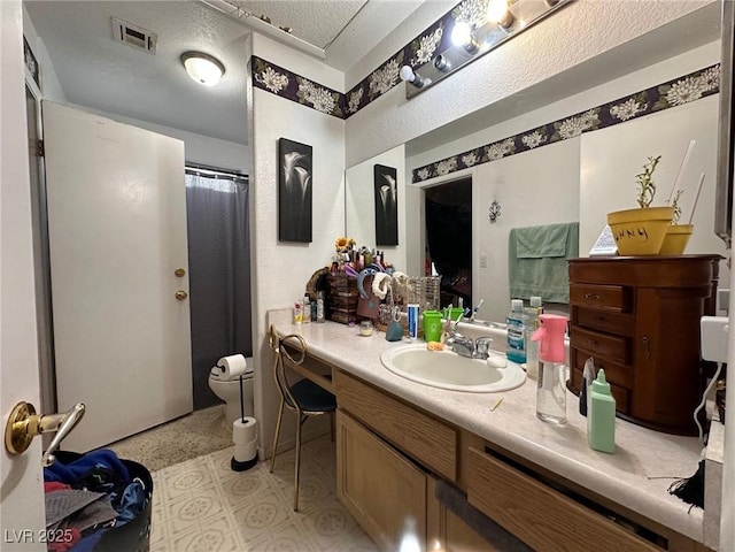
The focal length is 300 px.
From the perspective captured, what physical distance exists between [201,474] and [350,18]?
2471 millimetres

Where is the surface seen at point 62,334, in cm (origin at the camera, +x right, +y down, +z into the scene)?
(-170, 32, 165)

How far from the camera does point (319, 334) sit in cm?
147

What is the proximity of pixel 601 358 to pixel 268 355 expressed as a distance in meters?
1.55

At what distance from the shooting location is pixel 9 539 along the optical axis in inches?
13.7

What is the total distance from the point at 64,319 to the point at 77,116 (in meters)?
1.14

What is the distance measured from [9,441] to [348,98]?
211cm

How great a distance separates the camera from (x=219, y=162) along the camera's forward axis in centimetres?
291

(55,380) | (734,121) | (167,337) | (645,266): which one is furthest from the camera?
(167,337)

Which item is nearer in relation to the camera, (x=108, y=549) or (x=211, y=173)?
(x=108, y=549)

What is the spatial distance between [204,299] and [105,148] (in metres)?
1.14

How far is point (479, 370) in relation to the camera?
1.04 metres

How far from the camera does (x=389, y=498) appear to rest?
958 millimetres

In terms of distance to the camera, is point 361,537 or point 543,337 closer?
point 543,337

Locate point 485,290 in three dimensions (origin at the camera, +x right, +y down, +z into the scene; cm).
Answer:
(51, 6, 127)

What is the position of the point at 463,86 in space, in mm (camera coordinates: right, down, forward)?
(415, -817, 1277)

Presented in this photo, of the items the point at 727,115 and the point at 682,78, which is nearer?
the point at 727,115

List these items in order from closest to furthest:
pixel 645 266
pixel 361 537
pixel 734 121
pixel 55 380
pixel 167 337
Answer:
pixel 734 121
pixel 645 266
pixel 361 537
pixel 55 380
pixel 167 337

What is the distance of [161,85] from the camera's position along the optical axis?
1996mm

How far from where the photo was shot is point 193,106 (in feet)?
7.44

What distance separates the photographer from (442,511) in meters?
0.79

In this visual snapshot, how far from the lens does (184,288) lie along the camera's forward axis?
2.10m

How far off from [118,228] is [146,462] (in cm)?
137
